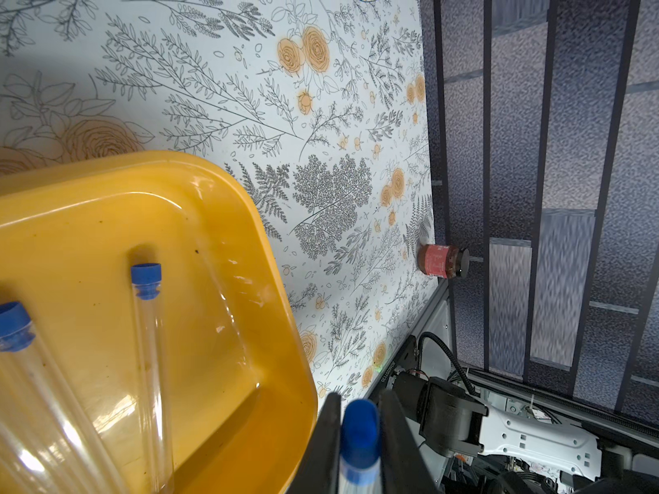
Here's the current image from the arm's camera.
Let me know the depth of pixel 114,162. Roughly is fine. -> 13 cm.
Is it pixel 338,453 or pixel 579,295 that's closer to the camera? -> Pixel 338,453.
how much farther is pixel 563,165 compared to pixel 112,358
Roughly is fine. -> 25 cm.
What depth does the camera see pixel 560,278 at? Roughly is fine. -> 51 cm.
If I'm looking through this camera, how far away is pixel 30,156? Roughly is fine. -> 16 cm.
